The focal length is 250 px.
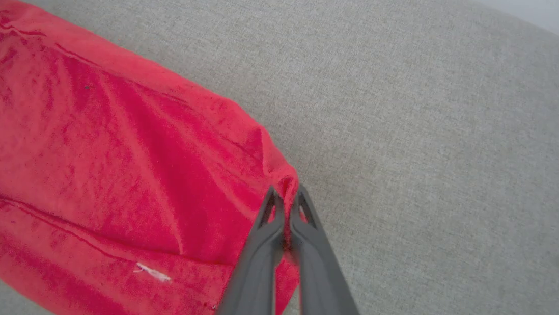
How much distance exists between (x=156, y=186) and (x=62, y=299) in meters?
0.097

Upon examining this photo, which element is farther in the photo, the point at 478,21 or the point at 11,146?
the point at 478,21

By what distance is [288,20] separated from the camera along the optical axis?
229 mm

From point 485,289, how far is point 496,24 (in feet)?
0.834

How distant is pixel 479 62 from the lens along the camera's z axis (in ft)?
0.724

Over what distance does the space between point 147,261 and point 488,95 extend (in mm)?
302

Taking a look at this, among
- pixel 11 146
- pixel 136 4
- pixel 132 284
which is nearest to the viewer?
pixel 132 284

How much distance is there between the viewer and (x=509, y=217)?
178 millimetres

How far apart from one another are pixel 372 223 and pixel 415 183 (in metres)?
0.046

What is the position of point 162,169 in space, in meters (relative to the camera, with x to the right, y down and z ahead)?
(-0.085, 0.009, 0.185)

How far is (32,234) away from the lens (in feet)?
0.575

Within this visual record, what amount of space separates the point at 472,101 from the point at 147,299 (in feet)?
0.956

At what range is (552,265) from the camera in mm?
170

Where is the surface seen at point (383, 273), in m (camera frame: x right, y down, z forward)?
(0.072, 0.081, 0.170)

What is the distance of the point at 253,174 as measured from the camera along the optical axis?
0.571ft

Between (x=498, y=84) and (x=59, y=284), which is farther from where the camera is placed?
(x=498, y=84)

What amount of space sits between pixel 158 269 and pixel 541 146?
0.315 m

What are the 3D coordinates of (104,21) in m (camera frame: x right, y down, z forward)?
(-0.159, -0.123, 0.226)

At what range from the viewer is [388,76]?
0.212 meters

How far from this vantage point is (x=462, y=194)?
18.2cm

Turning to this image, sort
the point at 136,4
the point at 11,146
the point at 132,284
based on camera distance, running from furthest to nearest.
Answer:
1. the point at 136,4
2. the point at 11,146
3. the point at 132,284

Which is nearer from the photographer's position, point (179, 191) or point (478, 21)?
point (179, 191)

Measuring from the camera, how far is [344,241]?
0.174m
